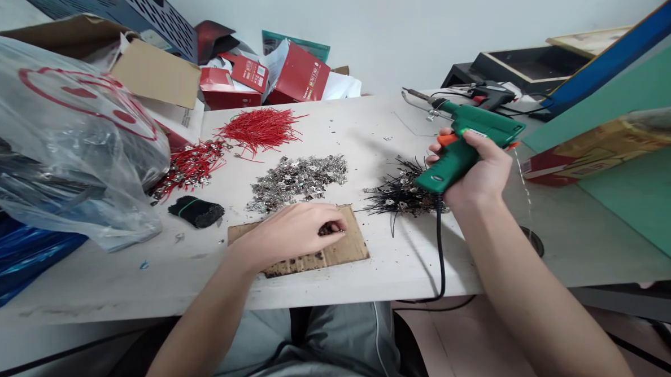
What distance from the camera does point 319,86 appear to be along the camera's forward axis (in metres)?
0.87

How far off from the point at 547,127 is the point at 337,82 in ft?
2.96

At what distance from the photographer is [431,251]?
0.879 feet

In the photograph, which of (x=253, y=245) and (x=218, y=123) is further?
(x=218, y=123)

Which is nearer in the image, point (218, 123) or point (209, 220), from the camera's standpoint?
point (209, 220)

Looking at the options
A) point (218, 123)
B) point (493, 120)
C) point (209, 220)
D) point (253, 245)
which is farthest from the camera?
point (218, 123)

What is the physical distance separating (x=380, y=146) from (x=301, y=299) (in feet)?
1.24

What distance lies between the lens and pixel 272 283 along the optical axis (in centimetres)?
25.5

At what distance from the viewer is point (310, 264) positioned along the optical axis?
0.854ft

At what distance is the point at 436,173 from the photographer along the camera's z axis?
24.4 cm

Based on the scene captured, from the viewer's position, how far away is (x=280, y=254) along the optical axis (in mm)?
191

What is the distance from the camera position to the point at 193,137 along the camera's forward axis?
406 mm

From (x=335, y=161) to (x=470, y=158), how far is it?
0.22 m

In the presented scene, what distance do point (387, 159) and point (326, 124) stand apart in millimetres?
192

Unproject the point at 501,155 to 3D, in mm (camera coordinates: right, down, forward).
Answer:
(183, -48, 202)

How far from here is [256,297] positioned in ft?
0.83

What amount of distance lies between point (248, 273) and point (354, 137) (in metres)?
0.37

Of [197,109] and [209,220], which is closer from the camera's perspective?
[209,220]

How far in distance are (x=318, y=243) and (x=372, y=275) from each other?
0.11m

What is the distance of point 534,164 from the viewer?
1.024 feet

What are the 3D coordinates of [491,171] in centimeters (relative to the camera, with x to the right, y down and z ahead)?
(17.3, -2.5, 20.3)

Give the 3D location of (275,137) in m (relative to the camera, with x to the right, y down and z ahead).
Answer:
(-0.140, -0.159, 0.414)

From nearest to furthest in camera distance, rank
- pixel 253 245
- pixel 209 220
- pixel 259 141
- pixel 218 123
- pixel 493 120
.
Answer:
pixel 253 245 → pixel 493 120 → pixel 209 220 → pixel 259 141 → pixel 218 123
